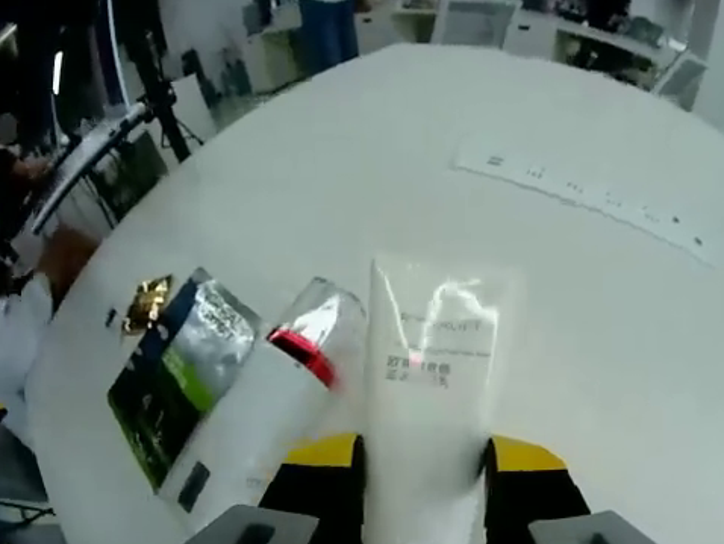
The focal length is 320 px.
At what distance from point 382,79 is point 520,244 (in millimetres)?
466

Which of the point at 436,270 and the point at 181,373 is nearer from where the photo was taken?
the point at 436,270

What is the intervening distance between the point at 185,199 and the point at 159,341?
0.224 metres

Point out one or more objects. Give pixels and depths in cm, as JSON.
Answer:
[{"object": "tabletop", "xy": [653, 352], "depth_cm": 14.0}]

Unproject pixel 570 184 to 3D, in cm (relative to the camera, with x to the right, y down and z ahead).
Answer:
(19.7, -9.0, 25.4)

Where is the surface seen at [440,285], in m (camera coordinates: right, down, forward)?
(0.024, 0.004, 0.096)

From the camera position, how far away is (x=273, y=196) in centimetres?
32.5

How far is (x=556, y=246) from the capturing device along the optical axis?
212 mm

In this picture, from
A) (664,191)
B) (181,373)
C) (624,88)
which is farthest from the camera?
(624,88)

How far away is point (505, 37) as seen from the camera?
1.203 metres

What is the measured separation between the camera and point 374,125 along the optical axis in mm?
388

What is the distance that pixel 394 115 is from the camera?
39.8cm

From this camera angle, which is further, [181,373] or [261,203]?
[261,203]

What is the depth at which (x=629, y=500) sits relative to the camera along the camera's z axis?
0.093 m

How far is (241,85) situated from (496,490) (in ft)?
14.074

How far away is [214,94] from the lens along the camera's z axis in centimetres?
337.2

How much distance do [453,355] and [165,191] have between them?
49.3 centimetres

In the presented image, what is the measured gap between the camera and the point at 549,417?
141mm
